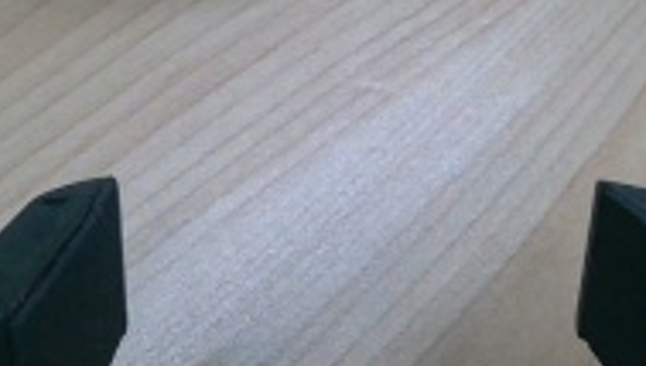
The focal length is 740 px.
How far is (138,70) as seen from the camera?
5.97 inches

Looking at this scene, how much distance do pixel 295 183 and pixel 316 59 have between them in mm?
30

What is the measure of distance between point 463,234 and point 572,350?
26 millimetres

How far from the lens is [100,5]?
0.162 m

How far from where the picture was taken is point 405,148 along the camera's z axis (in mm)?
141

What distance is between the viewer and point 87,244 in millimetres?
83

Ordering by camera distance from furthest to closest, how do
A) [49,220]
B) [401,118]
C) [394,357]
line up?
1. [401,118]
2. [394,357]
3. [49,220]

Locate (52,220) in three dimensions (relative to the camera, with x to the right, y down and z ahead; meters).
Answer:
(-0.031, 0.004, 0.083)

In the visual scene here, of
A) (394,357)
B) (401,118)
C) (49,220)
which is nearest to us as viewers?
(49,220)

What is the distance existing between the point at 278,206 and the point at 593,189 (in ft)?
0.186

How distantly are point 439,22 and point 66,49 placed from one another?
79 mm

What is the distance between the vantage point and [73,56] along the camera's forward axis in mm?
154

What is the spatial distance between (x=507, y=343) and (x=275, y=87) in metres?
0.066

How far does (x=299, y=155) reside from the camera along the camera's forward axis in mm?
140

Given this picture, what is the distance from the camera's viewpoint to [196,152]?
0.461 ft

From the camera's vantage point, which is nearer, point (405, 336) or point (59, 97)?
point (405, 336)

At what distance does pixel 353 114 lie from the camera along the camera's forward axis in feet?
0.477

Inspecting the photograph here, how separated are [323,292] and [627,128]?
0.067 m

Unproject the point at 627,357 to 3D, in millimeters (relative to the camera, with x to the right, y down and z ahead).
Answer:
(36, 21, 90)

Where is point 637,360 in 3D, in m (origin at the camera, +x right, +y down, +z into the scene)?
(0.036, 0.021, 0.088)

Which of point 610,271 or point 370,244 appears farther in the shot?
point 370,244

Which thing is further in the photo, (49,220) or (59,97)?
(59,97)

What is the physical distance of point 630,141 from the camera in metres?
0.142
